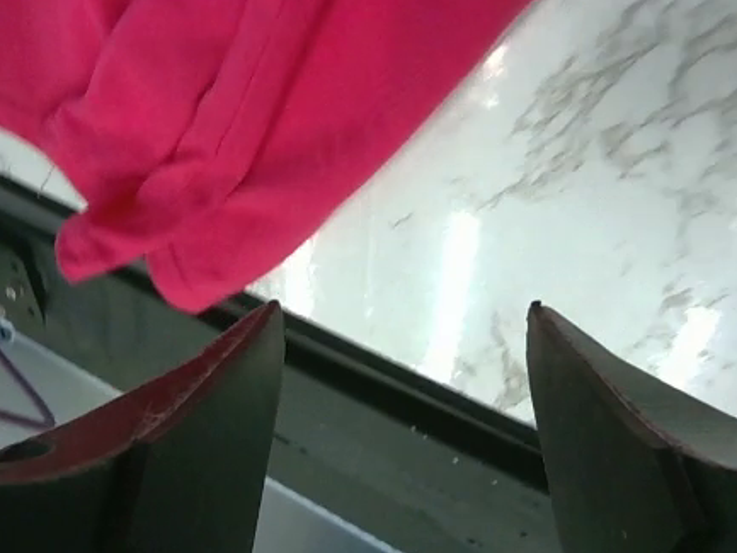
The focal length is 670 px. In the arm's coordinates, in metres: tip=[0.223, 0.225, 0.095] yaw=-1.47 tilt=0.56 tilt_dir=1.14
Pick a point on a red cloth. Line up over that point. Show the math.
Red cloth: at (228, 5)
Going straight down, the gripper lands at: (531, 163)
Offset right in the picture ~ -0.100 m
Offset up in the picture ~ 0.041 m
Picture right, in the arm's axes = (cos(yaw), sin(yaw)) = (cos(-1.47), sin(-1.47)) = (0.101, -0.995)
Picture up, in the arm's axes = (-sin(yaw), cos(yaw)) = (0.995, 0.101)
Move = offset right * picture right + offset up * picture up = -0.100 * (0.101, -0.995) + 0.041 * (0.995, 0.101) = (0.031, 0.104) m
New position = tip + move = (0.223, 0.225) + (0.031, 0.104) = (0.254, 0.329) m
Distance to move = sqrt(0.031**2 + 0.104**2) = 0.109 m
Lined up to begin with (within 0.02 m)? 0.109 >= 0.02, so no
